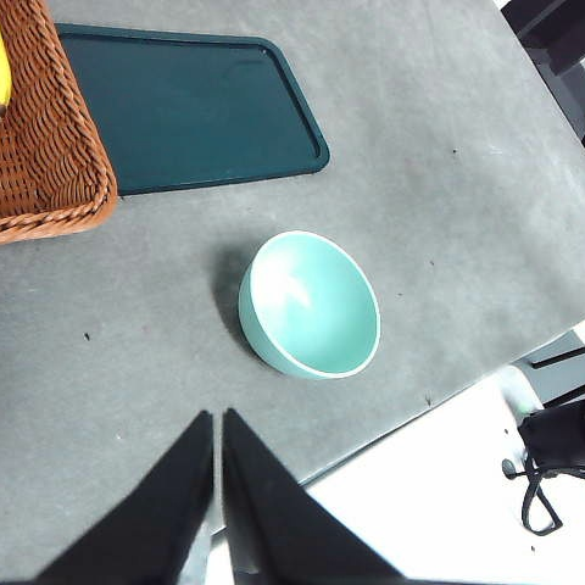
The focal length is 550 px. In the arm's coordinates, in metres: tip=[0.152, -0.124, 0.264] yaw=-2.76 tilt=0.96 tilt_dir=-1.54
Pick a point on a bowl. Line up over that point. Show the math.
Bowl: pixel (311, 306)
Going straight down, the gripper lands at: (32, 541)
Gap right in the picture ≈ 0.205 m
Gap up in the picture ≈ 0.194 m
Picture right, in the arm's axes = (cos(yaw), sin(yaw)) = (cos(-2.76), sin(-2.76)) = (-0.928, -0.372)
Picture up, in the arm's axes = (-sin(yaw), cos(yaw)) = (0.372, -0.928)
Move = gap right × picture right + gap up × picture up = 0.205 × (-0.928, -0.372) + 0.194 × (0.372, -0.928) = (-0.118, -0.256) m
Goal = tip + move = (0.152, -0.124) + (-0.118, -0.256) = (0.034, -0.380) m
Distance to move = √((-0.118)² + (-0.256)²) = 0.282 m
Lined up already (within 0.02 m)? 0.282 ≥ 0.02, so no
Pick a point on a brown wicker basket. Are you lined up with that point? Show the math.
Brown wicker basket: pixel (51, 159)
Going straight down, the gripper lands at: (32, 541)
Gap right in the picture ≈ -0.032 m, after correcting for the viewing angle (in raw pixels, the point is right of the landing spot)
Gap up in the picture ≈ 0.238 m
Picture right, in the arm's axes = (cos(yaw), sin(yaw)) = (cos(-2.76), sin(-2.76)) = (-0.928, -0.372)
Picture up, in the arm's axes = (-sin(yaw), cos(yaw)) = (0.372, -0.928)
Move = gap right × picture right + gap up × picture up = -0.032 × (-0.928, -0.372) + 0.238 × (0.372, -0.928) = (0.118, -0.209) m
Goal = tip + move = (0.152, -0.124) + (0.118, -0.209) = (0.270, -0.333) m
Distance to move = √(0.118² + (-0.209)²) = 0.240 m
Lined up (within 0.02 m)? 0.240 ≥ 0.02, so no
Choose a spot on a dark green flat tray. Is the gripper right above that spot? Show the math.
Dark green flat tray: pixel (187, 107)
Going straight down, the gripper lands at: (32, 541)
Gap right in the picture ≈ 0.077 m
Gap up in the picture ≈ 0.364 m
Picture right, in the arm's axes = (cos(yaw), sin(yaw)) = (cos(-2.76), sin(-2.76)) = (-0.928, -0.372)
Picture up, in the arm's axes = (-sin(yaw), cos(yaw)) = (0.372, -0.928)
Move = gap right × picture right + gap up × picture up = 0.077 × (-0.928, -0.372) + 0.364 × (0.372, -0.928) = (0.064, -0.366) m
Goal = tip + move = (0.152, -0.124) + (0.064, -0.366) = (0.216, -0.490) m
Distance to move = √(0.064² + (-0.366)²) = 0.372 m
Lined up (within 0.02 m)? 0.372 ≥ 0.02, so no
